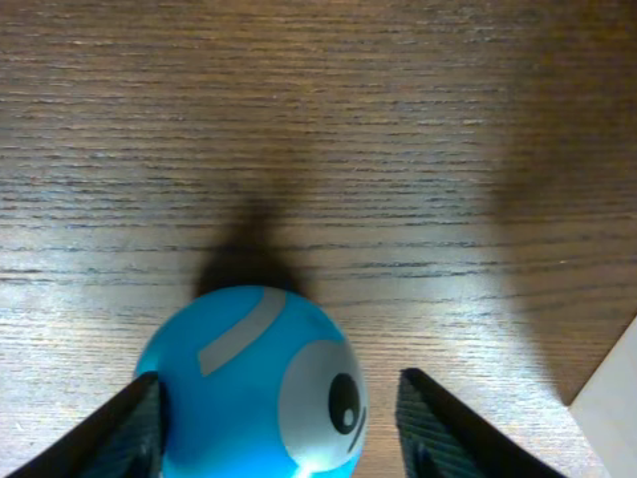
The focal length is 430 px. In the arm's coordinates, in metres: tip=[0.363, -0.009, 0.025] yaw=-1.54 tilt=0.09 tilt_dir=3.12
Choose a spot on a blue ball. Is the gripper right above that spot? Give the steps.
Blue ball: at (251, 357)
Going straight down, the gripper lands at: (282, 392)
Gap right in the picture ≈ -0.007 m
Gap up in the picture ≈ 0.008 m
Picture right, in the arm's axes = (cos(yaw), sin(yaw)) = (cos(-1.54), sin(-1.54)) = (0.031, -1.000)
Picture up, in the arm's axes = (-sin(yaw), cos(yaw)) = (1.000, 0.031)
Move = gap right × picture right + gap up × picture up = -0.007 × (0.031, -1.000) + 0.008 × (1.000, 0.031) = (0.008, 0.007) m
New position = tip + move = (0.363, -0.009) + (0.008, 0.007) = (0.371, -0.002) m
Distance to move = √(0.008² + 0.007²) = 0.011 m
Lined up (within 0.02 m)? 0.011 < 0.02, so yes
